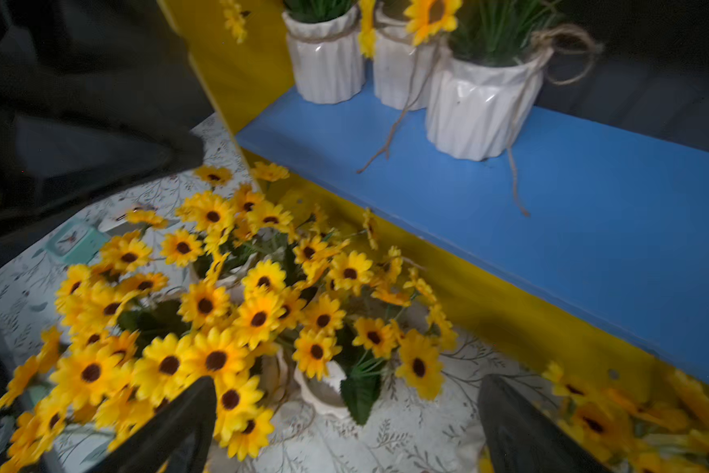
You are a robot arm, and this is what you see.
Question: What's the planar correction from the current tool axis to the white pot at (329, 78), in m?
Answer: 0.031 left / 0.102 up

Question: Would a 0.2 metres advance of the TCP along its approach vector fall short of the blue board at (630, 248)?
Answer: No

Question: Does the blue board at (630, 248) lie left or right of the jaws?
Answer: right

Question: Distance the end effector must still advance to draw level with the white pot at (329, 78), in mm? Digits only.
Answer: 304

